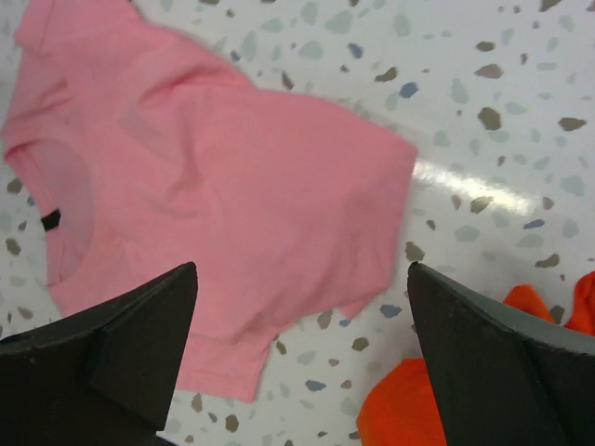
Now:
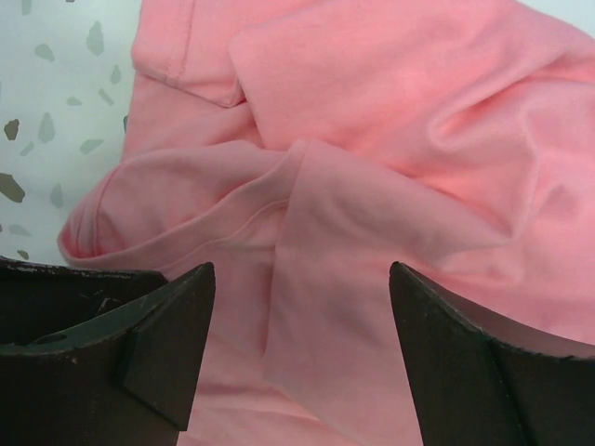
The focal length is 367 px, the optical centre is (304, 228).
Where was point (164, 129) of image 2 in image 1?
[36, 78]
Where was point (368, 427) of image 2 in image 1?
[130, 253]
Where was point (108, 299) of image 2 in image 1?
moved
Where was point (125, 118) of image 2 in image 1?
[18, 71]
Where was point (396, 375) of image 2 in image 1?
[144, 221]
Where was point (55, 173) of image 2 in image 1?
out of view
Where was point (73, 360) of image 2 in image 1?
on the gripper
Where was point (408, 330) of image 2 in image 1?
on the gripper
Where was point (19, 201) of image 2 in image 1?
out of view
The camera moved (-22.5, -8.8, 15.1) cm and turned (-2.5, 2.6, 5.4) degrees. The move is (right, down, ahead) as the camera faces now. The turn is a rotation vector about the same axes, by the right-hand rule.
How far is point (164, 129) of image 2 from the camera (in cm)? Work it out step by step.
Same point in image 1: (36, 78)
Lens distortion: small
Corrected for the turn = (36, 78) rotated by (2.5, -2.6, -5.4) degrees = (-10, 81)
Parallax in x = -10 − 164 = -174 px
Pixels from centre = -10 − 304 = -314 px
Depth = (focal length × move right − pixels from centre × move ahead) ÷ parallax = (367 × (-22.5) − (-314) × 15.1) ÷ (-174) = (-8257.5 − (-4741.4)) ÷ (-174) = -3516.1 ÷ (-174) = 20.2 cm
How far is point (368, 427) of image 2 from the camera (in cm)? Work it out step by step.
Same point in image 1: (130, 253)
Lens distortion: small
Corrected for the turn = (130, 253) rotated by (2.5, -2.6, -5.4) degrees = (112, 255)
Parallax in x = 112 − 368 = -256 px
Pixels from centre = 112 − 304 = -192 px
Depth = (focal length × move right − pixels from centre × move ahead) ÷ parallax = (367 × (-22.5) − (-192) × 15.1) ÷ (-256) = (-8257.5 − (-2899.2)) ÷ (-256) = -5358.3 ÷ (-256) = 20.9 cm
